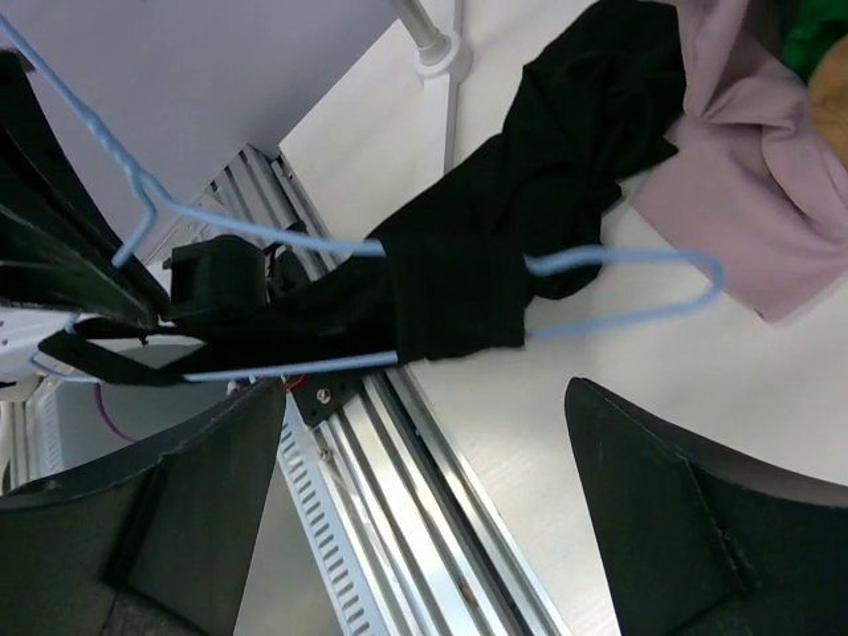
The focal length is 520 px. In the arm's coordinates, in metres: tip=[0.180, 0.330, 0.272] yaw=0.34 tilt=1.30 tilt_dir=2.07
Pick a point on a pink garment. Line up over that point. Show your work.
Pink garment: pixel (751, 192)
Spot straight below the gripper: (615, 473)
Gap right in the picture ≈ 0.118 m
Gap up in the picture ≈ 0.168 m
Picture right, in the arm's axes = (cos(yaw), sin(yaw)) = (cos(0.34), sin(0.34)) = (0.943, 0.333)
Picture up, in the arm's axes = (-sin(yaw), cos(yaw)) = (-0.333, 0.943)
Move = gap right × picture right + gap up × picture up = 0.118 × (0.943, 0.333) + 0.168 × (-0.333, 0.943) = (0.055, 0.198) m
Goal = tip + move = (0.180, 0.330) + (0.055, 0.198) = (0.235, 0.528) m
Distance to move = √(0.055² + 0.198²) = 0.205 m
Lined up already (within 0.02 m)? 0.205 ≥ 0.02, so no
